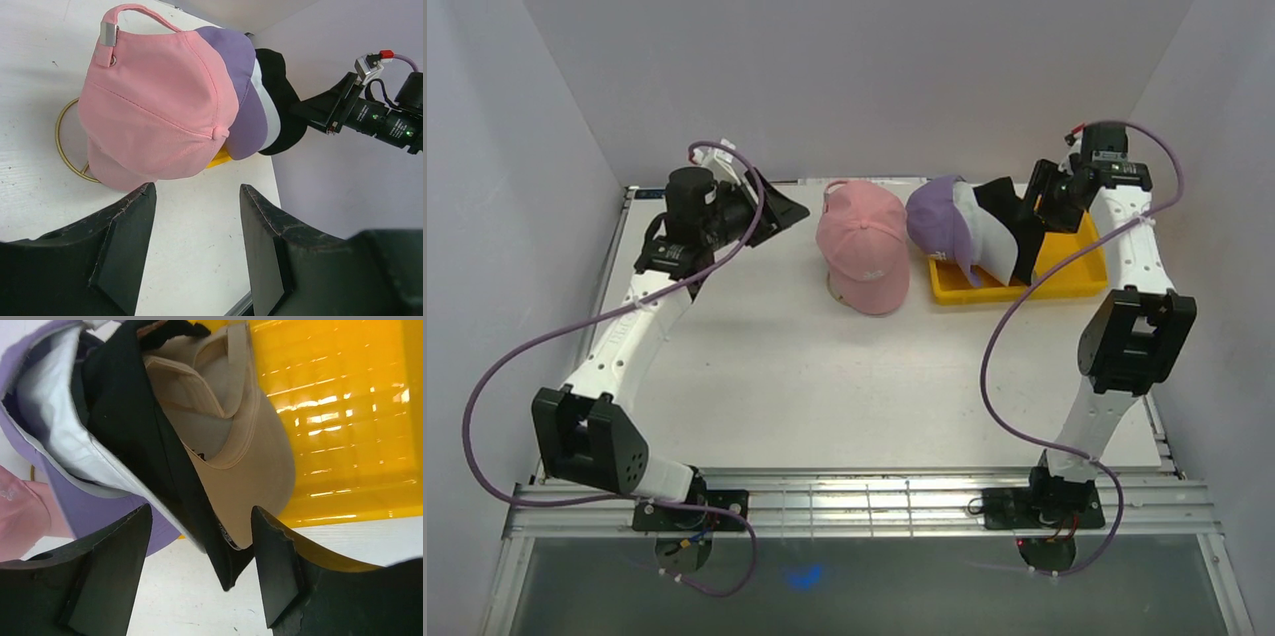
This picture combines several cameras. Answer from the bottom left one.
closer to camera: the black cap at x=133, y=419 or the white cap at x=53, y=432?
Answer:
The black cap is closer to the camera.
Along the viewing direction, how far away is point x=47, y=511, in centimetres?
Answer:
Point x=47, y=511 sits about 32.1 centimetres away.
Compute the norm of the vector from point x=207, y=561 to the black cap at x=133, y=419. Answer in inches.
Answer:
Approximately 11.1 inches.
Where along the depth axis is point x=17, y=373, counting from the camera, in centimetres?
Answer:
About 19.3 centimetres from the camera.
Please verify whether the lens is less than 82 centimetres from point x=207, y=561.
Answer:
yes
